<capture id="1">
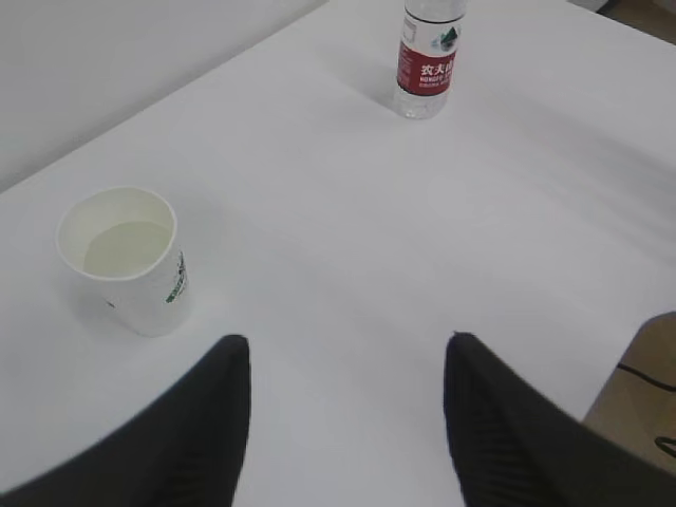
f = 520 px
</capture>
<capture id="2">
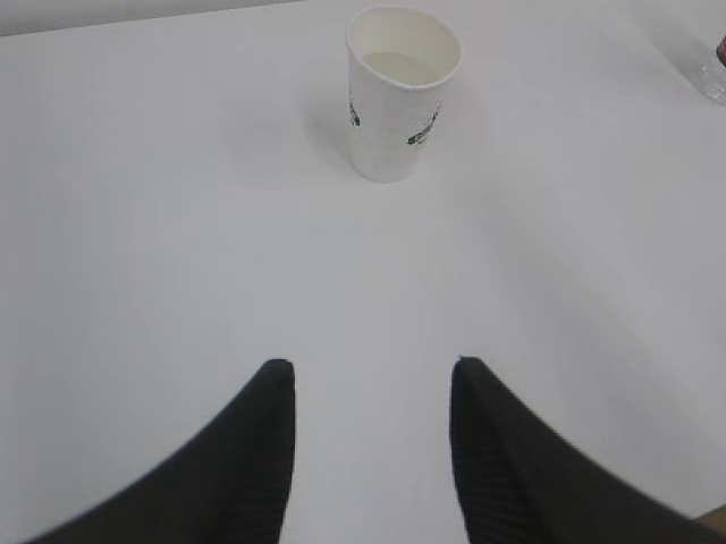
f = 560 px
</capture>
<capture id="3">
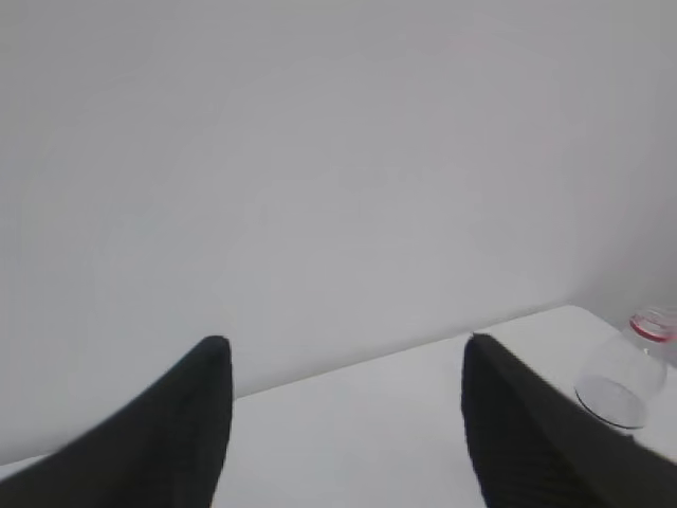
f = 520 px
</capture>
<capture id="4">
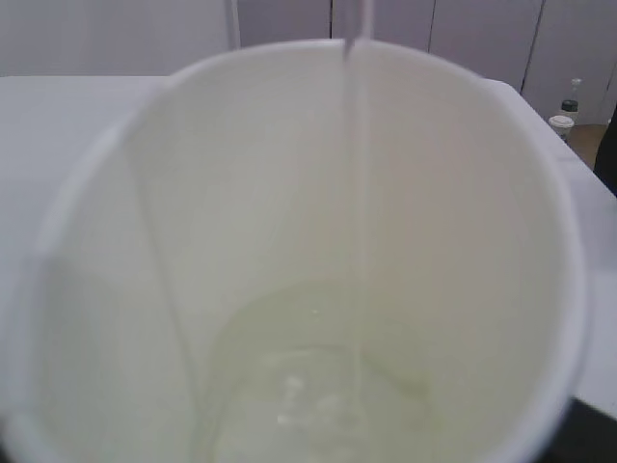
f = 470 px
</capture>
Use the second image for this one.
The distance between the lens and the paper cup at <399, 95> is 38.9 cm.
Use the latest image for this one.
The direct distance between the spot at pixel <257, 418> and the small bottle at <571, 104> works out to 207.4 cm.
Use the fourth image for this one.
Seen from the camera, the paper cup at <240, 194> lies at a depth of 13.2 cm.
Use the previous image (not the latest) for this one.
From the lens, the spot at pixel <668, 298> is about 102.4 cm away.
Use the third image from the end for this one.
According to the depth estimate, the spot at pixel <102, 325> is 38.4 cm from the camera.
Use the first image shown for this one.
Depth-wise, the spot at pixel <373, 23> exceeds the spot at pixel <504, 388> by 65.5 cm.
